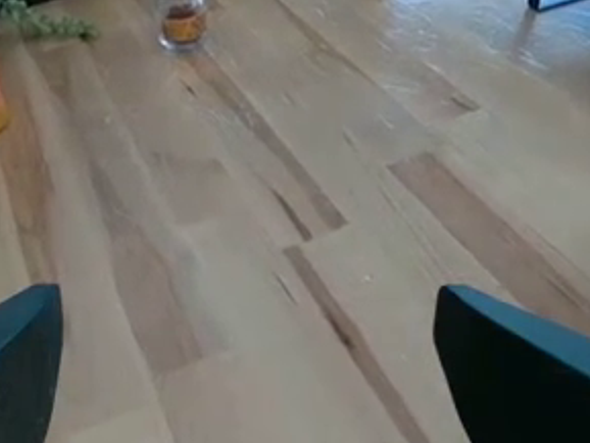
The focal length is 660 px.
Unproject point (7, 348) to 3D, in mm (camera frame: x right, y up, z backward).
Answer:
(-36, -16, -78)

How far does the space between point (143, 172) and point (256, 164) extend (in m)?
0.072

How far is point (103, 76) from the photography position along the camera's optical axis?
502mm

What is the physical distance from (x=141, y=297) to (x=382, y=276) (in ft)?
0.412

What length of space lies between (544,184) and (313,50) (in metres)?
0.204

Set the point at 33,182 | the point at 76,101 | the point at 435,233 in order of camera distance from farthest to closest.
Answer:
the point at 76,101 > the point at 33,182 > the point at 435,233

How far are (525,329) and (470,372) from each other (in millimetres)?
12

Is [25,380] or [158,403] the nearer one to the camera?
[25,380]

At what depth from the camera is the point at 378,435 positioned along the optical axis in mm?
291

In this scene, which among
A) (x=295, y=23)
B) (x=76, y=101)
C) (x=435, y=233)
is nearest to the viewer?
(x=435, y=233)

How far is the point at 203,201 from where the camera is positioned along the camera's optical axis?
39.7 cm

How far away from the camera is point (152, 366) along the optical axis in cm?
31.4

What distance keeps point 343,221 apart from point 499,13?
0.268 metres

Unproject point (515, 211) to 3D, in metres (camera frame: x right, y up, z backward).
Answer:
(0.119, 0.006, -0.388)

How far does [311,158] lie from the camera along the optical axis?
0.423 metres

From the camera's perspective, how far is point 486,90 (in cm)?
47.1

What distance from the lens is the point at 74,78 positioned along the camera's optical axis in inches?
19.75

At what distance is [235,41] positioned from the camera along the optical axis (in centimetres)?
53.0

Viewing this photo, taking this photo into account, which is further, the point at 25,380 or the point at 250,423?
the point at 250,423

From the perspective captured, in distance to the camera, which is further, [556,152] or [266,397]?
[556,152]

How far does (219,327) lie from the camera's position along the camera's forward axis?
1.082ft

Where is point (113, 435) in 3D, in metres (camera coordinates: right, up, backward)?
(-0.081, -0.095, -0.288)

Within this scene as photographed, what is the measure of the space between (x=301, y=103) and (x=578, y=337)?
38.8cm
